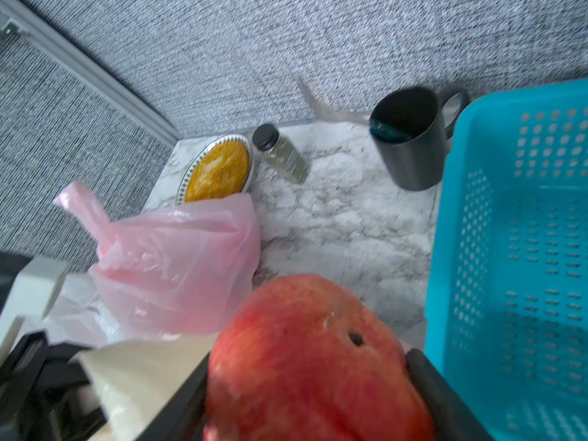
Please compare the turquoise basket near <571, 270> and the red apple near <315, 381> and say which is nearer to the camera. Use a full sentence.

Looking at the turquoise basket near <571, 270> and the red apple near <315, 381>, the camera sits closer to the red apple.

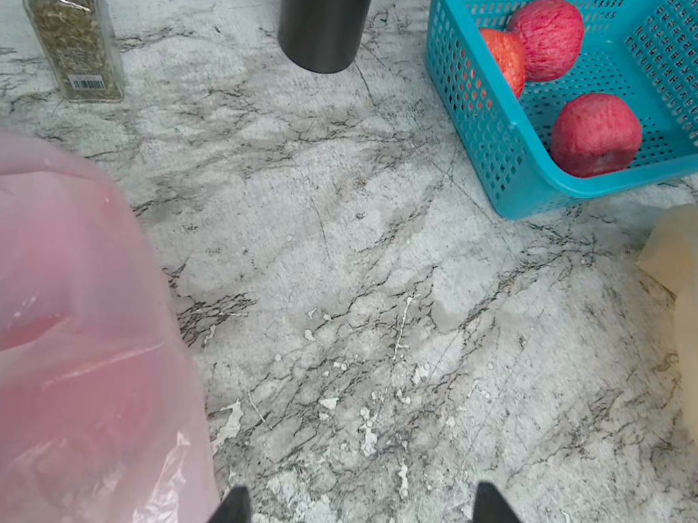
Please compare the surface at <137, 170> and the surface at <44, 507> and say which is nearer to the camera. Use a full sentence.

Looking at the surface at <137, 170> and the surface at <44, 507>, the camera sits closer to the surface at <44, 507>.

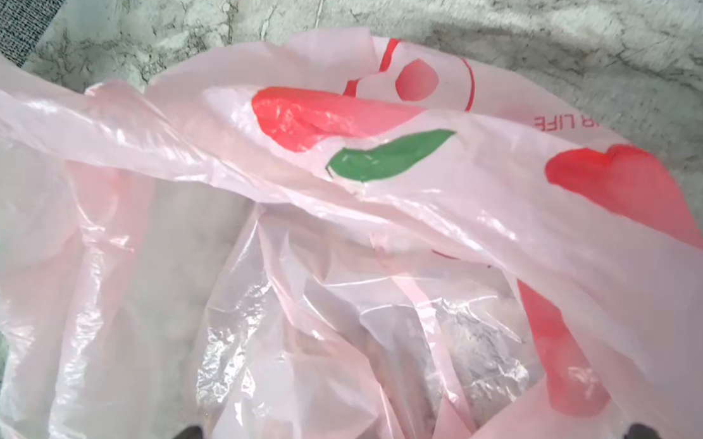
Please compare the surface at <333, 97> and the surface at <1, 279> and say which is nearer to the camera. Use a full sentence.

Looking at the surface at <333, 97> and the surface at <1, 279>, the camera sits closer to the surface at <333, 97>.

